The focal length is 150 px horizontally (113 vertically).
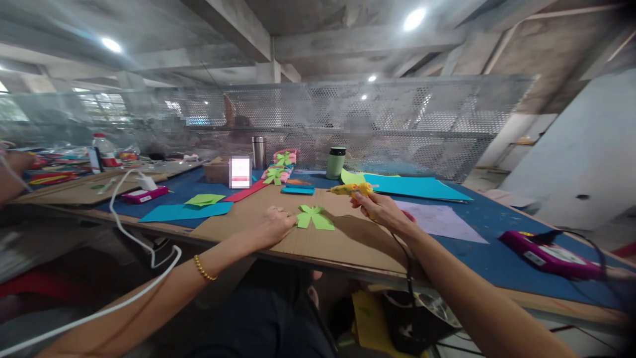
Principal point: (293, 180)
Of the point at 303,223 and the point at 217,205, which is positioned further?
the point at 217,205

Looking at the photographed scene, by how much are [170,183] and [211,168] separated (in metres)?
0.20

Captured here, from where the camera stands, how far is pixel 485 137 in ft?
1.96

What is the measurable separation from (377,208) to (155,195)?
0.65m

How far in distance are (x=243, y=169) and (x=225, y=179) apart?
0.354ft

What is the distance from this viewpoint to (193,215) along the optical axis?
408 mm

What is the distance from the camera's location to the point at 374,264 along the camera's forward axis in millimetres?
275

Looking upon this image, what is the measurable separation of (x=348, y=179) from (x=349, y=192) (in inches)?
12.81

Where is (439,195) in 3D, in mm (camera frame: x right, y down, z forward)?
(496, 69, 525)

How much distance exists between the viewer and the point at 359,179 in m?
0.68

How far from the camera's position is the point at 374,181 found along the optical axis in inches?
25.81

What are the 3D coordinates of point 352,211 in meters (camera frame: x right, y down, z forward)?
(0.164, 0.116, 0.435)

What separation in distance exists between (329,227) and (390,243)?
0.13 metres

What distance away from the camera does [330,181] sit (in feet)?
2.21

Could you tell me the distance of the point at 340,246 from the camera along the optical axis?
0.31m

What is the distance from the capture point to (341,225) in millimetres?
380

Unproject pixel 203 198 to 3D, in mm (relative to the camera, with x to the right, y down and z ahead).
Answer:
(-292, 78, 501)

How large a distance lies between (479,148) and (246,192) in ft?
3.12

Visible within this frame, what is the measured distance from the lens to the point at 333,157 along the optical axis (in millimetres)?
661
